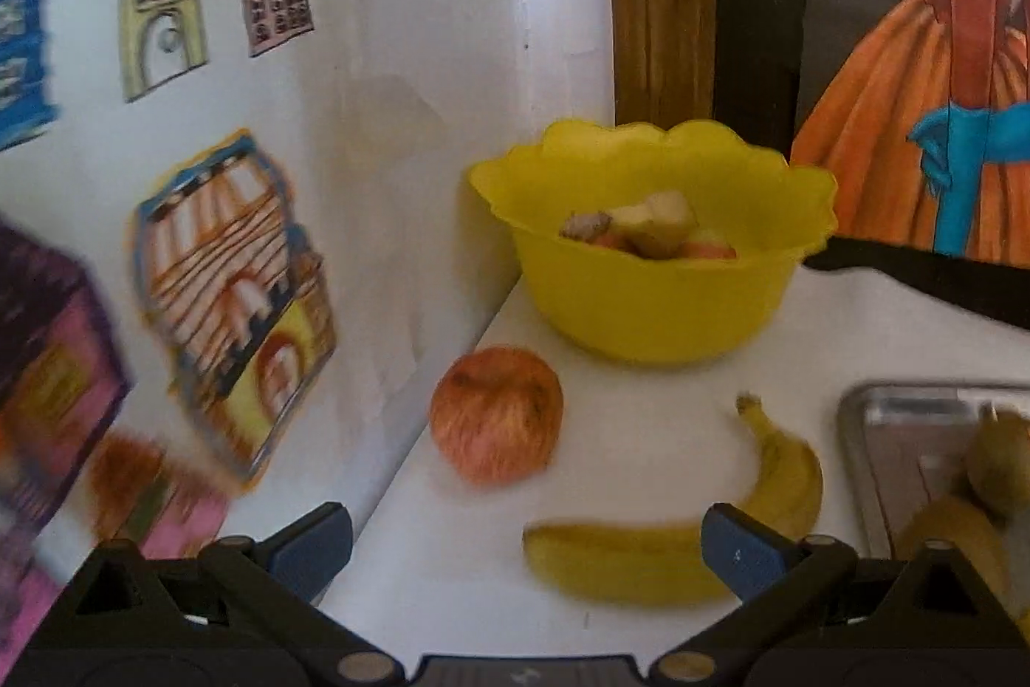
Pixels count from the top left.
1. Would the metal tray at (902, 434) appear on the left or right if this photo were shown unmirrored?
right
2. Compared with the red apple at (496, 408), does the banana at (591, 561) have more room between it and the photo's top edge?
yes
